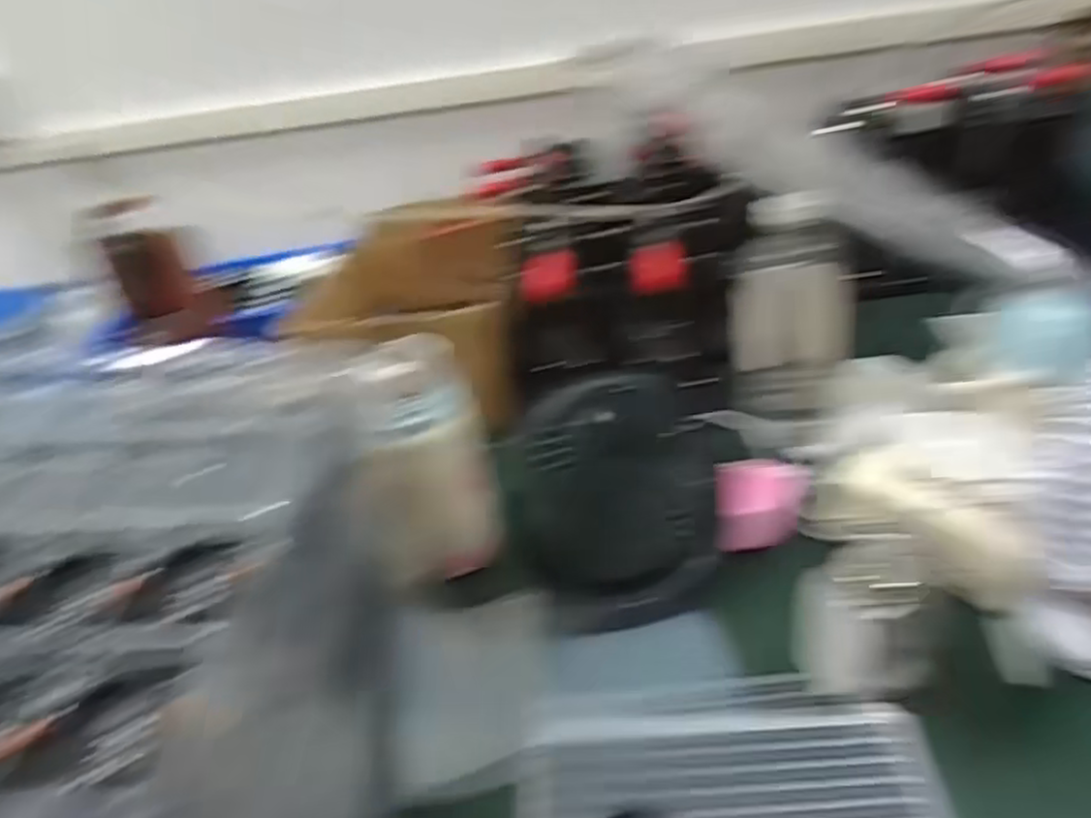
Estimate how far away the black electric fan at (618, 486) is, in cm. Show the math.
Opposite edges: (616, 370), (616, 629)
Real size: about 18.6 cm
Size in the image = 629 - 370 = 259 px
Focal length: about 720 px
Depth = focal length * real size / size in the image = 720 * 18.6 / 259 = 51.7 cm
